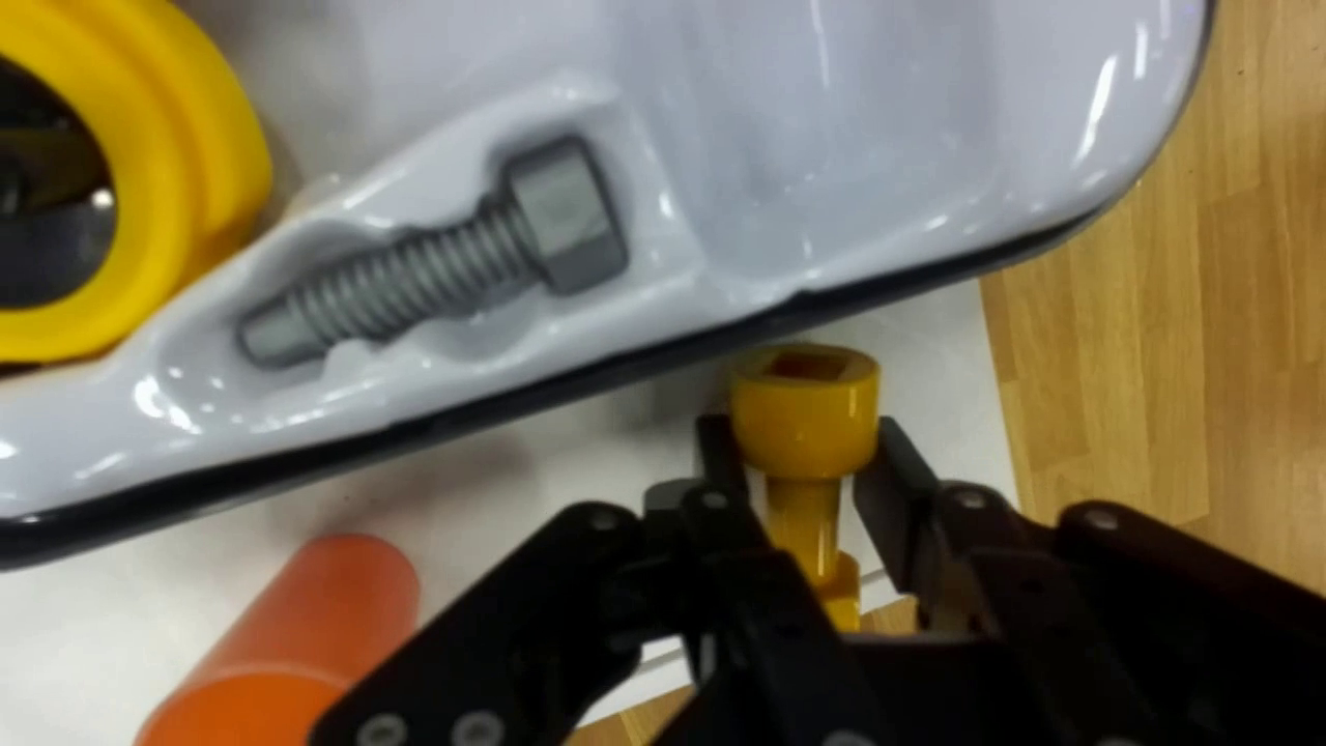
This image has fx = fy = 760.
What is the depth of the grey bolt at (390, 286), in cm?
10.3
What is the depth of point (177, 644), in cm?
16.8
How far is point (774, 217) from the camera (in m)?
0.126
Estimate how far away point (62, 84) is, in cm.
8.6
